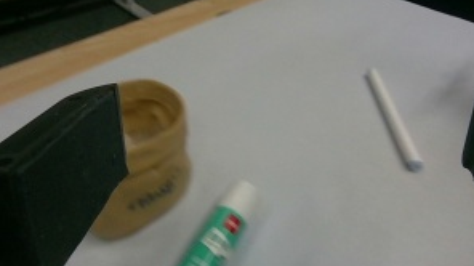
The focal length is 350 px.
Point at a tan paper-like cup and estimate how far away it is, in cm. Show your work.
Position in the image: (151, 189)
Edge pixels: (135, 231), (163, 85)
Span in the image = √((163 - 135)² + (231 - 85)²) = 149 px
True span ≈ 10.0 cm
Distance from the camera = focal length · true span / span in the image = 350 · 10.0 / 149 = 23.5 cm
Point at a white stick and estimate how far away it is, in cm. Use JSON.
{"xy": [412, 161], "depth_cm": 29.5}
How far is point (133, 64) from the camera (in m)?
0.395
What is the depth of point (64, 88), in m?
0.352
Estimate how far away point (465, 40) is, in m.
0.503
